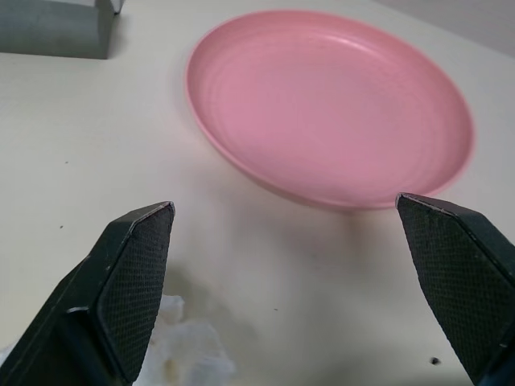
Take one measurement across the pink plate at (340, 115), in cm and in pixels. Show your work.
Physical size ≈ 18.7 cm
Edges: (189, 60), (466, 161)
Size in pixels = √((466 - 189)² + (161 - 60)²) = 295 px
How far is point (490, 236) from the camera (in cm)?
6.8
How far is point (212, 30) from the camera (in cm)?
22.6
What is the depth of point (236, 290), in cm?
14.8
